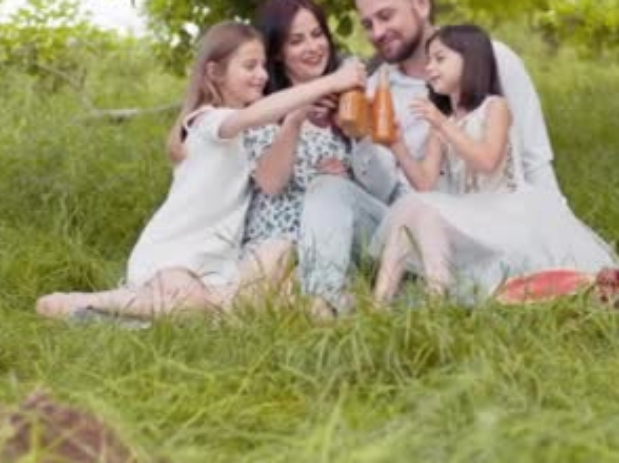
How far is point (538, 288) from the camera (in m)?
4.914
